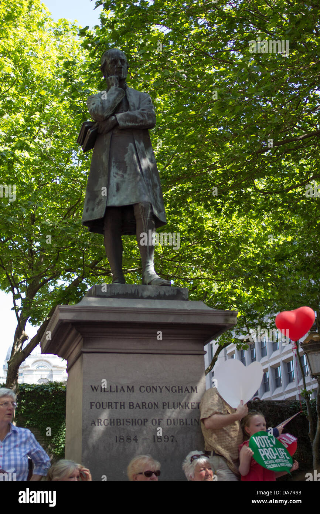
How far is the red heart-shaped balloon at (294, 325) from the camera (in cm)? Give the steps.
Endpoints: (275, 320), (315, 320)
Actual size ~ 34.3 cm
Size in the image = 315 - 275 = 40 px
Focal length ~ 600 px
Distance from the camera = focal length * actual size / size in the image = 600 * 34.3 / 40 = 514.5 cm
